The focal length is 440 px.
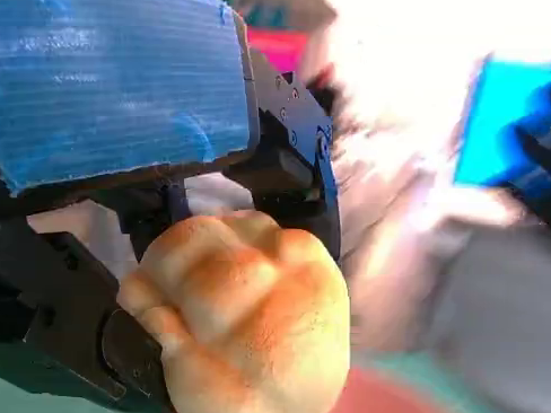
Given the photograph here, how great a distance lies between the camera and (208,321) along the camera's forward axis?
10.5 cm

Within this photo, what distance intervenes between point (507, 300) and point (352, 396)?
0.804 meters

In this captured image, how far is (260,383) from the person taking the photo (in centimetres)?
9.9

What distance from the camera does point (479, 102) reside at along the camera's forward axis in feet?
3.989

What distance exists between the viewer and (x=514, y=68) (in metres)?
1.196

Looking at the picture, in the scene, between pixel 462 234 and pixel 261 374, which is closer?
pixel 261 374

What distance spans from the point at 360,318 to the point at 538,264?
1107mm

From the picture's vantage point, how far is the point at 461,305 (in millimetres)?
1047

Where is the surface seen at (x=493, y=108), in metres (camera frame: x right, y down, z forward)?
(0.577, -0.257, 1.212)

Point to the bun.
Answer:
[246, 319]

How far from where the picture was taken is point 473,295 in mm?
1031

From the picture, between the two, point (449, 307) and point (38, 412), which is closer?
point (38, 412)

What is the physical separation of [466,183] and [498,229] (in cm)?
29.9

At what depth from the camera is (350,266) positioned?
2417mm

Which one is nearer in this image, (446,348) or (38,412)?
(38,412)

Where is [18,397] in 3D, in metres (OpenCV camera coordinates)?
(-0.224, 0.167, 0.364)

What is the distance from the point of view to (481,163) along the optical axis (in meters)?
1.244
